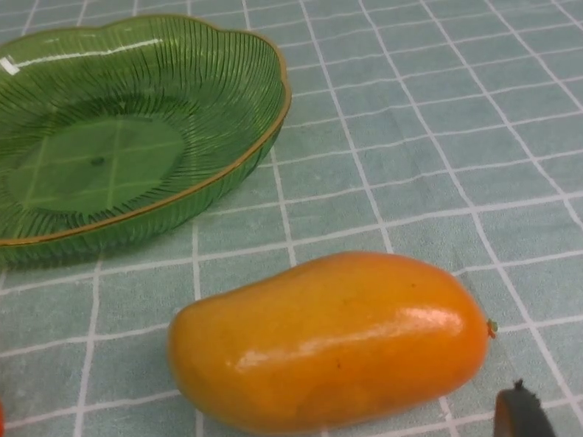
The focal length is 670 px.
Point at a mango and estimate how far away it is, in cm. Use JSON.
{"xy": [316, 351], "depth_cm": 22.7}
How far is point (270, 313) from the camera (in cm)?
23.5
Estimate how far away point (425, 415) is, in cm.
25.5
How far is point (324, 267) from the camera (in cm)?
25.1
